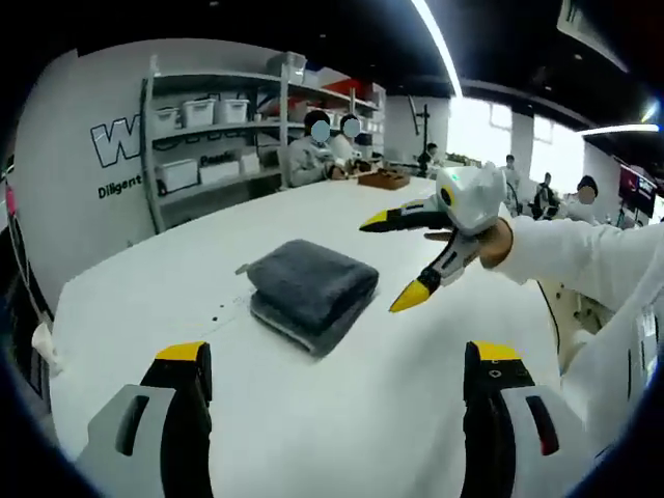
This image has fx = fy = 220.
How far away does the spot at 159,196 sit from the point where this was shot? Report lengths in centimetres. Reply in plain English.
From the viewpoint of this photo, the spot at 159,196 is 155.0 cm away.

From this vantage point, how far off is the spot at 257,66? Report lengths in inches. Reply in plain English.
In this image, the depth of the spot at 257,66 is roughly 83.4 in.

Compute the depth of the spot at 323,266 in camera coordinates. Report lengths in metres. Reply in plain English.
The spot at 323,266 appears at a camera distance of 0.364 m.

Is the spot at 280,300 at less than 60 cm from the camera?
Yes

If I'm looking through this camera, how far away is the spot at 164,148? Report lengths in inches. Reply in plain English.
From where the picture was taken, the spot at 164,148 is about 63.5 in away.

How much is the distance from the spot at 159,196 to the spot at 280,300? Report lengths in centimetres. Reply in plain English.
The straight-line distance between the spot at 159,196 and the spot at 280,300 is 210.4 cm.

